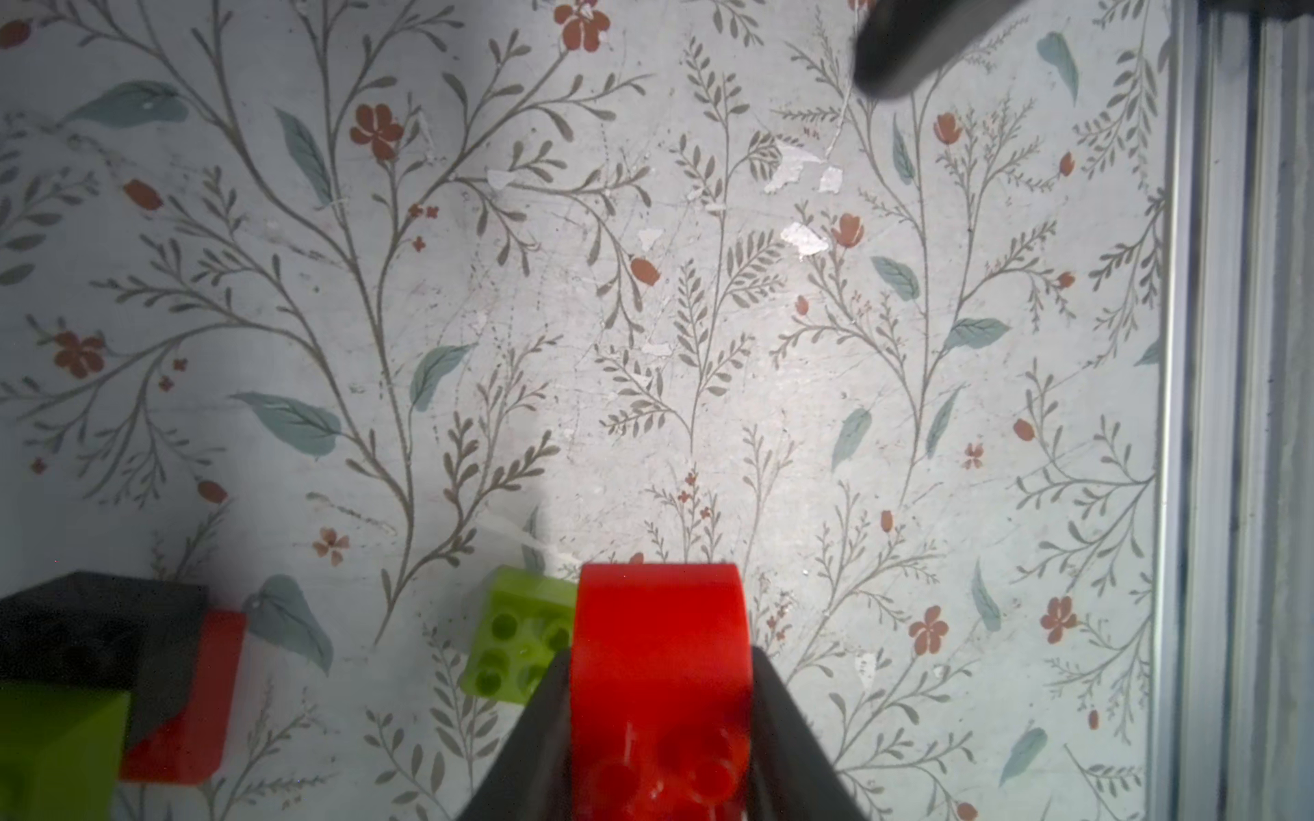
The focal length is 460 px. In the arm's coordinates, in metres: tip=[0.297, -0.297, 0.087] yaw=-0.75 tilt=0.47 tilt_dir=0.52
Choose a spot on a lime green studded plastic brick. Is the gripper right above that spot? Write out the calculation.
Lime green studded plastic brick: at (527, 628)
Where the gripper would land: (656, 668)
Offset right in the image ≈ -0.033 m
Offset up in the image ≈ -0.013 m (as if seen from straight overhead; perspective puts the point's pixel above the landing spot)
Image right, in the arm's axes = (cos(yaw), sin(yaw)) = (cos(-0.75), sin(-0.75)) = (0.732, -0.682)
Image up, in the arm's axes = (-sin(yaw), cos(yaw)) = (0.682, 0.732)
Move = offset right × image right + offset up × image up = -0.033 × (0.732, -0.682) + (-0.013) × (0.682, 0.732) = (-0.033, 0.013) m
Goal = tip + move = (0.297, -0.297) + (-0.033, 0.013) = (0.264, -0.284) m
Length of the move = √((-0.033)² + 0.013²) = 0.035 m
Lined up (within 0.02 m)? 0.035 ≥ 0.02, so no
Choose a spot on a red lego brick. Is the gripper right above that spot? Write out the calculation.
Red lego brick: at (180, 757)
Where the gripper would land: (656, 668)
Offset right in the image ≈ -0.126 m
Offset up in the image ≈ -0.039 m
Image right, in the arm's axes = (cos(yaw), sin(yaw)) = (cos(-0.75), sin(-0.75)) = (0.732, -0.682)
Image up, in the arm's axes = (-sin(yaw), cos(yaw)) = (0.682, 0.732)
Move = offset right × image right + offset up × image up = -0.126 × (0.732, -0.682) + (-0.039) × (0.682, 0.732) = (-0.119, 0.057) m
Goal = tip + move = (0.297, -0.297) + (-0.119, 0.057) = (0.178, -0.240) m
Length of the move = √((-0.119)² + 0.057²) = 0.132 m
Lined up (within 0.02 m)? 0.132 ≥ 0.02, so no
